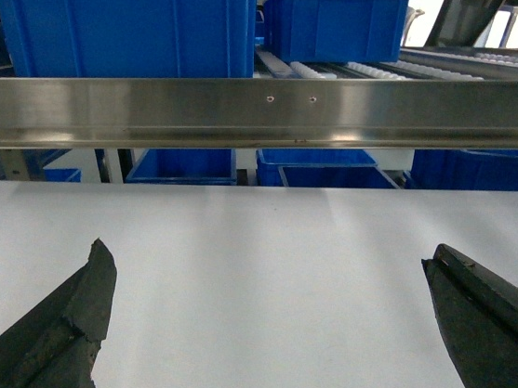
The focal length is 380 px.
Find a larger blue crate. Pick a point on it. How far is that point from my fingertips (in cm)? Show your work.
Where the fingertips would meet: at (272, 263), depth ≈ 10.0 cm
Larger blue crate: at (121, 13), depth ≈ 47.2 cm
Ahead = object depth − fingertip depth = 47.2 − 10.0 = 37.2 cm
Right of the fingertips ≈ -16.0 cm
Down from the fingertips ≈ -23.5 cm
Distance = √(ahead² + right² + down²) = √(37.2² + (-16.0)² + (-23.5)²) = 46.8 cm
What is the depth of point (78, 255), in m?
0.47
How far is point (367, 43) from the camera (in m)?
0.97
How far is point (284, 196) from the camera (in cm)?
59.0
